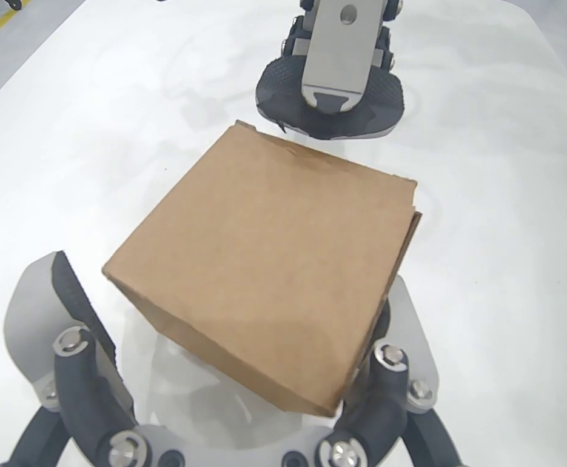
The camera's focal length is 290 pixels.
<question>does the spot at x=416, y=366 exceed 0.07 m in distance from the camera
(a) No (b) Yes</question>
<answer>(b)</answer>
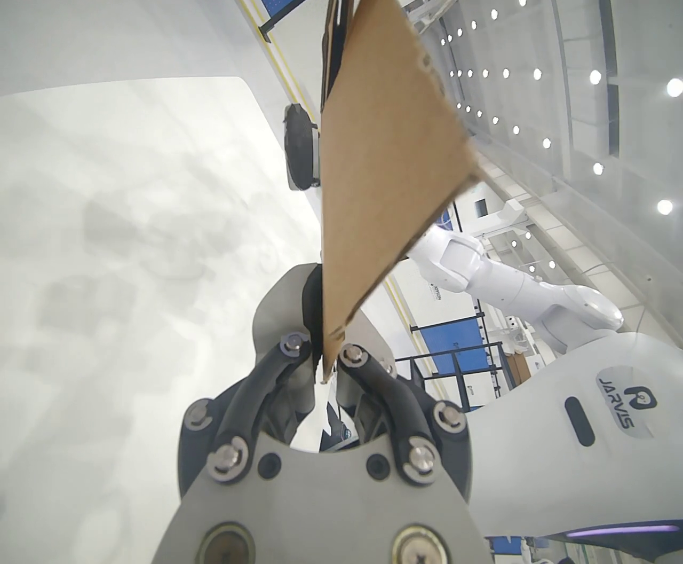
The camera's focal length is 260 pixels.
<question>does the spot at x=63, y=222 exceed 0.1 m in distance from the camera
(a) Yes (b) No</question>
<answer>(a)</answer>
